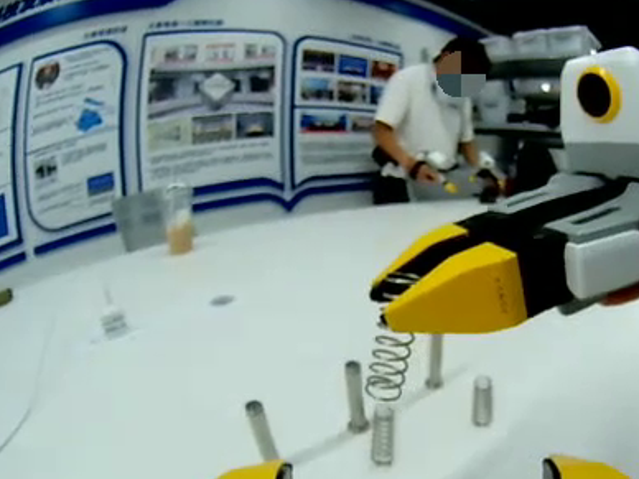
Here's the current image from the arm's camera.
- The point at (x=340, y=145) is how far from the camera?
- approx. 2542 millimeters
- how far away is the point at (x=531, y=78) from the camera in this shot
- approx. 2360 millimeters
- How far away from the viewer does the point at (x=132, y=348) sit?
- approx. 390 millimeters
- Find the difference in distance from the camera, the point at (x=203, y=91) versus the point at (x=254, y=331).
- approx. 1573 millimeters
